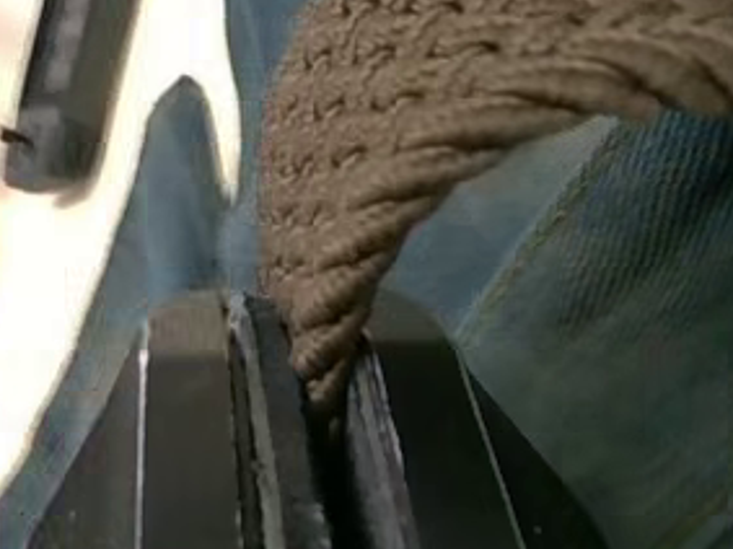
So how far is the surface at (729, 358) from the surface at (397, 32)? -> 50 mm
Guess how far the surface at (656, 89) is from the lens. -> 68 mm
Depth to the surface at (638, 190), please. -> 112 mm
